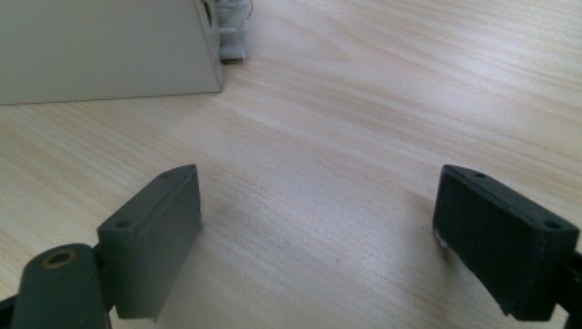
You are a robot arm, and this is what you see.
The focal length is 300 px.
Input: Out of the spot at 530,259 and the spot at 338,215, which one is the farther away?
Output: the spot at 338,215
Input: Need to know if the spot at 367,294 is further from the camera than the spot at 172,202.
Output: yes
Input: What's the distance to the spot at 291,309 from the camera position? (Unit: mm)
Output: 94mm
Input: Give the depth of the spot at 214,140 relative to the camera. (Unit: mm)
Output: 124mm
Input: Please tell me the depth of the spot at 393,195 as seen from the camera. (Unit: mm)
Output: 112mm
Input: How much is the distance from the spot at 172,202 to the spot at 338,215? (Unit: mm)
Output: 59mm
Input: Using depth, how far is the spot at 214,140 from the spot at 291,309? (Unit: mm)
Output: 71mm
